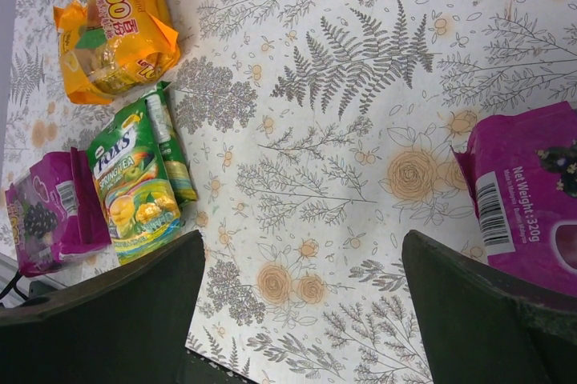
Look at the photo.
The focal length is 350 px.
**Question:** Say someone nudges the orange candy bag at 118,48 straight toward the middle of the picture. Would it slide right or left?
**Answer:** right

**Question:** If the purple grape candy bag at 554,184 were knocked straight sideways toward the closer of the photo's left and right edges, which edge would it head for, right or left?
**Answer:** right

